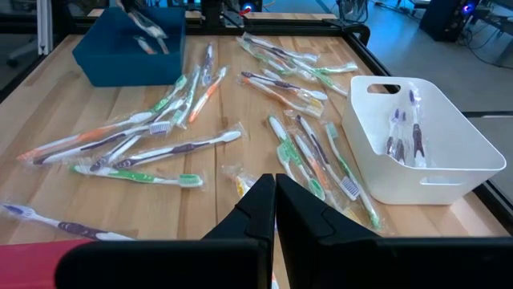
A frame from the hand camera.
Query: To bring the green toothbrush seen at (187, 181) to the white bin seen at (467, 159), is the motion to the right or to the left in the image?
Result: right
Query: Robot gripper fingers open to 20 in: is the white bin seen at (467, 159) too wide to fit between them? (Y/N)
Result: N
